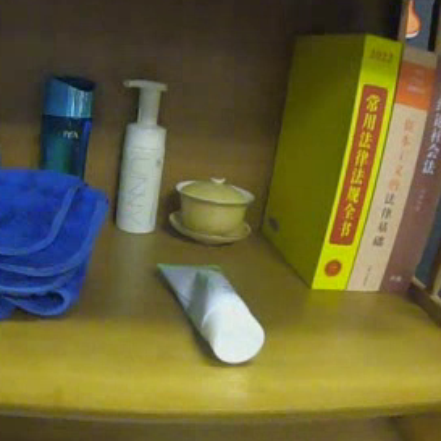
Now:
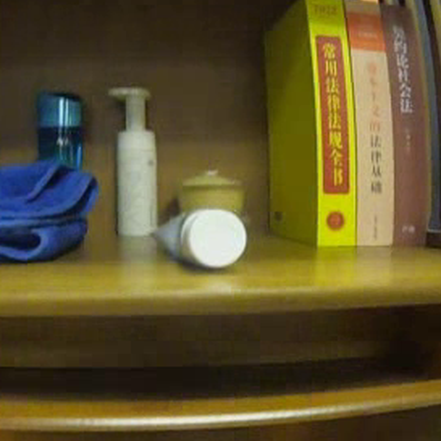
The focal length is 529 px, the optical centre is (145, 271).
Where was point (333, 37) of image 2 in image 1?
[381, 89]
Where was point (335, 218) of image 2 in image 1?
[333, 266]
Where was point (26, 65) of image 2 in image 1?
[35, 35]
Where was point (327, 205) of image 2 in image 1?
[328, 254]
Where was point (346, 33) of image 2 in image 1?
[395, 85]
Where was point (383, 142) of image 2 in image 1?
[397, 200]
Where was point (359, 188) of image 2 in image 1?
[362, 240]
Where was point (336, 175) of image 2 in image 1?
[345, 227]
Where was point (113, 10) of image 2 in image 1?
out of view
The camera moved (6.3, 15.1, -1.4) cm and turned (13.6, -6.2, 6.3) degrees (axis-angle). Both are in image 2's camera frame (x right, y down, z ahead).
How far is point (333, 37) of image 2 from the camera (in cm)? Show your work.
Match in image 1: (381, 89)
Lens distortion: too large to triangulate
Depth by eye ≈ 46.8 cm
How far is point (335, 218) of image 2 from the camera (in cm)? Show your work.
Match in image 1: (333, 266)
Lens distortion: too large to triangulate
Depth by eye ≈ 50.4 cm
